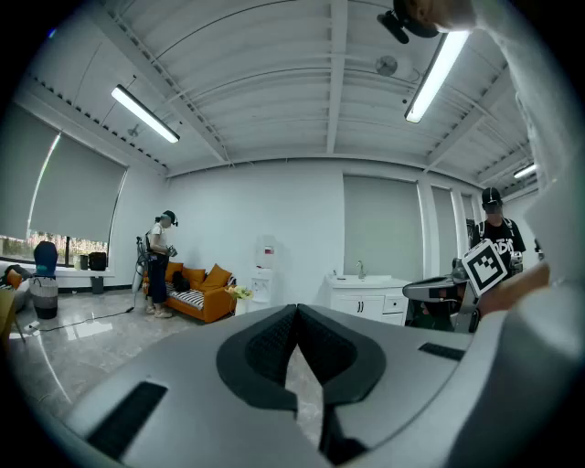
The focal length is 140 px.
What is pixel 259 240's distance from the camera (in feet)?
6.09

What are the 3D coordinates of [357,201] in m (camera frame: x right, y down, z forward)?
(1.034, -0.577, 2.172)

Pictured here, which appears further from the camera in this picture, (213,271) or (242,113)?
(213,271)

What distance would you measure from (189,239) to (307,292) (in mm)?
2415

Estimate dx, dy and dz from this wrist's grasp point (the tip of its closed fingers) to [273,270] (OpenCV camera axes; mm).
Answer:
(-331, 442, 1839)

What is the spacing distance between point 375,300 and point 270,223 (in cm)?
179.3

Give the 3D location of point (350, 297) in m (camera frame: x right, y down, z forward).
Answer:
(0.605, 0.688, 1.410)

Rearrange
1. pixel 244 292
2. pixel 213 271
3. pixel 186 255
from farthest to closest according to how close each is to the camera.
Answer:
pixel 186 255 → pixel 213 271 → pixel 244 292

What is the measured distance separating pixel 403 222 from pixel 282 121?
2.52m

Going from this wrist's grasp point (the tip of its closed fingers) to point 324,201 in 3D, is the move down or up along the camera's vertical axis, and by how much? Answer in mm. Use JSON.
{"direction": "up", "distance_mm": 590}

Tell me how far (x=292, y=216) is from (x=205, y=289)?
1.77 metres

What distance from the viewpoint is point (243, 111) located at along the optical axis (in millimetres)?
1439

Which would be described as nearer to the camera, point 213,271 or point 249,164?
point 213,271

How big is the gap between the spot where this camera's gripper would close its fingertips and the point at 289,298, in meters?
2.06

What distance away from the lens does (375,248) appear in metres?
2.03

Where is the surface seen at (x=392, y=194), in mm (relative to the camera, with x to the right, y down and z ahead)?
(1720, -746, 2125)

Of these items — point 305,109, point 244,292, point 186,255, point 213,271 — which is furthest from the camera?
point 186,255

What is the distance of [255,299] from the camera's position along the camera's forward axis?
169.1 cm

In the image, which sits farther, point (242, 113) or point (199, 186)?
point (199, 186)

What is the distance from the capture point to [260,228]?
2.17 m

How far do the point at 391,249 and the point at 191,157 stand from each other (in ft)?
13.94

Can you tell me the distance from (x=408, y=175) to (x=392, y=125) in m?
1.10

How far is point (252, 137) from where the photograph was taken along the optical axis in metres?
1.94

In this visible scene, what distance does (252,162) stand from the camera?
7.795 ft

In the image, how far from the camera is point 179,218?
8.024 ft

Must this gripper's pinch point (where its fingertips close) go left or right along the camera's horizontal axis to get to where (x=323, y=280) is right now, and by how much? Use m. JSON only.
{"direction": "right", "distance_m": 0.384}

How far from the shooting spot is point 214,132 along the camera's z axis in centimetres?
174.9
